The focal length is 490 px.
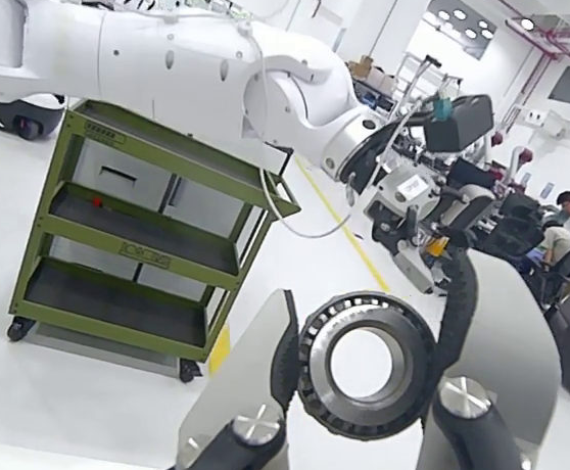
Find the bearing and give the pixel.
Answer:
(365, 368)

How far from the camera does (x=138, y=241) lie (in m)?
1.56

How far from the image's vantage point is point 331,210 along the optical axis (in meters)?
4.36

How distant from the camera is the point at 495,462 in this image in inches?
2.71

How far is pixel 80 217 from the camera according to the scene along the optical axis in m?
1.55

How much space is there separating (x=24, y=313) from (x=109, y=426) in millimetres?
458

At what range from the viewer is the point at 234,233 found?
1.85 m

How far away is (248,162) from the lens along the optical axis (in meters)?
1.78

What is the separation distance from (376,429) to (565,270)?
3879 mm

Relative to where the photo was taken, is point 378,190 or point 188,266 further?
point 188,266

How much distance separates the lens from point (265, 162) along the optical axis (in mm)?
1774

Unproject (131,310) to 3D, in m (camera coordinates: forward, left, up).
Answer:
(1.752, 0.545, -0.269)

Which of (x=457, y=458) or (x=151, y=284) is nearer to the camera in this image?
(x=457, y=458)

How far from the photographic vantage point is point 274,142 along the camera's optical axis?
0.51m

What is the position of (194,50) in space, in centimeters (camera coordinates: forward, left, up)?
(46.2, 8.1, 16.1)

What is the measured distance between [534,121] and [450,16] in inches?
77.79

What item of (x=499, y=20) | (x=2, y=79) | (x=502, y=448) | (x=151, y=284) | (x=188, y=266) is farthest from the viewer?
(x=499, y=20)

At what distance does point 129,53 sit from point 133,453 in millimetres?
1229
